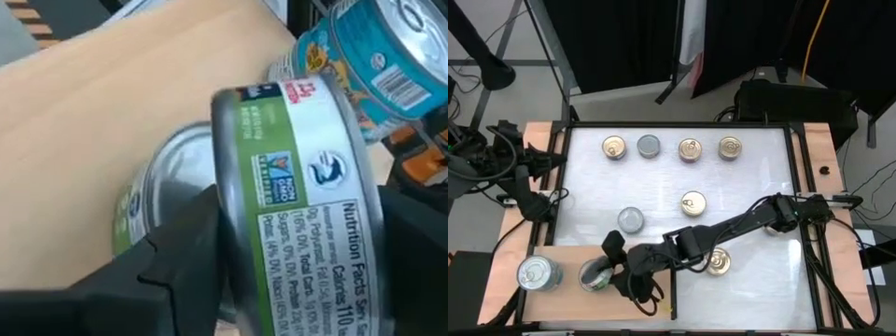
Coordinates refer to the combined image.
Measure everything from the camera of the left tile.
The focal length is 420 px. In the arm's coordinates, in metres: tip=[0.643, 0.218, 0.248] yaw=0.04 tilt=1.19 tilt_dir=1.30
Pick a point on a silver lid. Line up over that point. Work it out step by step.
Silver lid: at (156, 210)
Spot straight below the gripper: (297, 202)
Gap right in the picture: about -0.018 m
Gap up in the picture: about 0.015 m
Picture right, in the arm's axes = (cos(yaw), sin(yaw)) = (cos(0.04), sin(0.04)) = (0.999, 0.040)
Picture up, in the arm's axes = (-sin(yaw), cos(yaw)) = (-0.040, 0.999)
Move = gap right * picture right + gap up * picture up = -0.018 * (0.999, 0.040) + 0.015 * (-0.040, 0.999) = (-0.019, 0.014) m
Goal = tip + move = (0.643, 0.218) + (-0.019, 0.014) = (0.624, 0.232) m
Length of the move = sqrt((-0.019)^2 + 0.014^2) = 0.024 m
Lined up already (within 0.02 m)? 0.024 >= 0.02, so no
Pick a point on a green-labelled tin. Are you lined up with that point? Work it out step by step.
Green-labelled tin: at (303, 200)
Spot straight below the gripper: (297, 202)
Gap right in the picture: about -0.013 m
Gap up in the picture: about -0.011 m
Picture right, in the arm's axes = (cos(yaw), sin(yaw)) = (cos(0.04), sin(0.04)) = (0.999, 0.040)
Picture up, in the arm's axes = (-sin(yaw), cos(yaw)) = (-0.040, 0.999)
Move = gap right * picture right + gap up * picture up = -0.013 * (0.999, 0.040) + (-0.011) * (-0.040, 0.999) = (-0.013, -0.012) m
Goal = tip + move = (0.643, 0.218) + (-0.013, -0.012) = (0.630, 0.206) m
Length of the move = sqrt((-0.013)^2 + (-0.012)^2) = 0.018 m
Lined up (within 0.02 m)? 0.018 < 0.02, so yes
